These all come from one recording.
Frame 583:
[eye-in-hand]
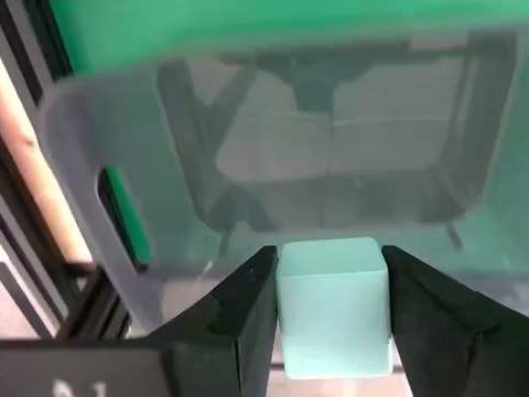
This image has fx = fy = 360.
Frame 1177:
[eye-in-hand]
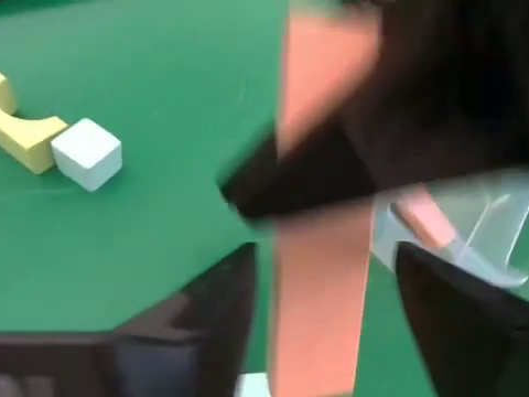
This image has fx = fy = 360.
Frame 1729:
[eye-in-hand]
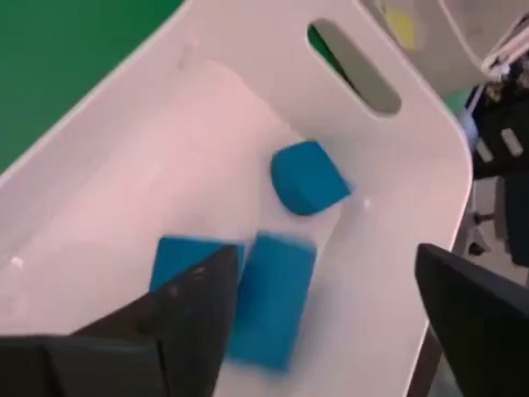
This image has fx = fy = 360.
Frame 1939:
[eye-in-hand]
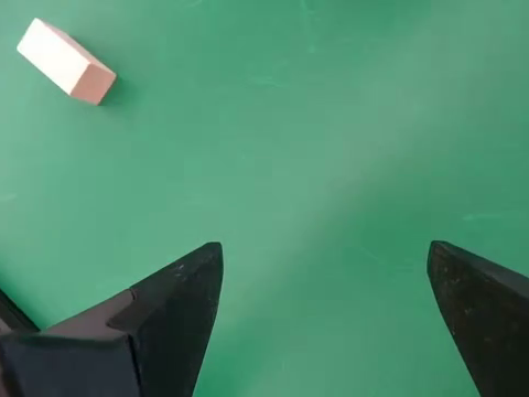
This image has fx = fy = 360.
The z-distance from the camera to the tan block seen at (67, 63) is 27 cm.
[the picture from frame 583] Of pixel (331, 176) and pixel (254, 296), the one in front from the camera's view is pixel (254, 296).
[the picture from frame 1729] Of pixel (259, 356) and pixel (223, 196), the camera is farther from pixel (223, 196).
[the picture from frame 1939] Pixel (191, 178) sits 27 cm from the camera.
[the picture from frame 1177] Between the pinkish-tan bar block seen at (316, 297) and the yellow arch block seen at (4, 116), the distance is 22 cm.
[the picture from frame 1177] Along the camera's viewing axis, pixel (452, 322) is 7 cm out.
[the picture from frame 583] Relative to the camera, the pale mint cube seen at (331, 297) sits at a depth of 9 cm.
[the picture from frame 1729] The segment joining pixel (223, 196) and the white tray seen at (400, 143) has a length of 9 cm.
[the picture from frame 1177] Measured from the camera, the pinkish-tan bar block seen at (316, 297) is 12 cm away.
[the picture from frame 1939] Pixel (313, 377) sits 24 cm from the camera.
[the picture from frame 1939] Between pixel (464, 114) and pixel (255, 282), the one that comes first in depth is pixel (464, 114).
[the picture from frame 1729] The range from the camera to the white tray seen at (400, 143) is 16 cm.
